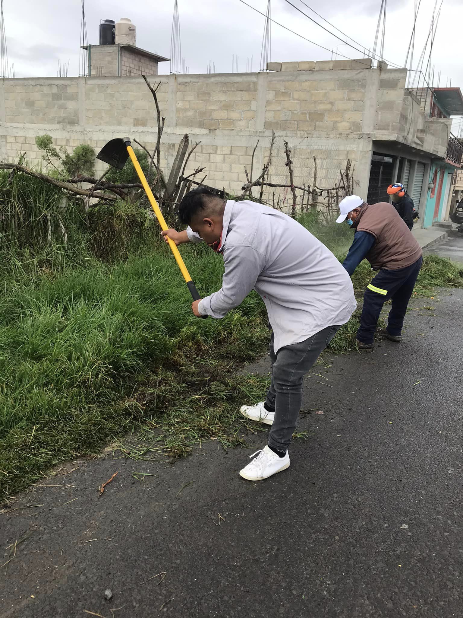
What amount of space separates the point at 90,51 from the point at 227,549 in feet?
109

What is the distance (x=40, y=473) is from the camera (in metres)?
2.62

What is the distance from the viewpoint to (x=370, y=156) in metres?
12.5

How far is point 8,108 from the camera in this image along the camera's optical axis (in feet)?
58.6

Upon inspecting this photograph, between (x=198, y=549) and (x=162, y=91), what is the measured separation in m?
15.0

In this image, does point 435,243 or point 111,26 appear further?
point 111,26

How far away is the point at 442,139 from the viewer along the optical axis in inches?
748

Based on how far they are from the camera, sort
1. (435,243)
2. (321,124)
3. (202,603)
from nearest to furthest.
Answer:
(202,603), (321,124), (435,243)

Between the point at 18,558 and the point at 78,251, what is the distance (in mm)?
3473

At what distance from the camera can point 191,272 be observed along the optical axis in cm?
539

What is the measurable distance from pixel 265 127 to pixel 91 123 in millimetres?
6514

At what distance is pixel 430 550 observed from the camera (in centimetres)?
226

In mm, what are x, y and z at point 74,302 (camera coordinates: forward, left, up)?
(4156, 1377, 57)

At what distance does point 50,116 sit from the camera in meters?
17.1

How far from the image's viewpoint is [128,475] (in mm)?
2695

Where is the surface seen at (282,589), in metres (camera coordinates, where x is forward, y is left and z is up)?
(2.01, -0.22, -1.18)

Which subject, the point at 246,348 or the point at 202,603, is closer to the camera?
the point at 202,603

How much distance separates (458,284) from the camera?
839 centimetres

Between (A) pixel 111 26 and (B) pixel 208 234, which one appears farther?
(A) pixel 111 26

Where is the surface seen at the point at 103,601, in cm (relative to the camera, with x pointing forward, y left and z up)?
(191, 51, -117)

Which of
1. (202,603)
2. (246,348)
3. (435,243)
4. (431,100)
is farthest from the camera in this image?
(431,100)

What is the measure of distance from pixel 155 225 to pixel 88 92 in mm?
12811

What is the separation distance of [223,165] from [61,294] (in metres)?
11.2
